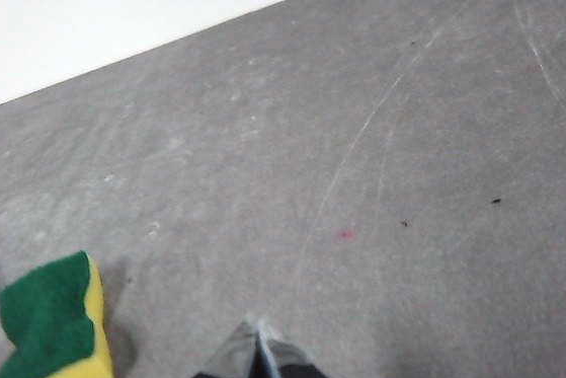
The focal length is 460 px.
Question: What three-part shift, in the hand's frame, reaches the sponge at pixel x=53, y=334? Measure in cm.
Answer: Left 11.9cm, then down 7.5cm, then forward 11.5cm

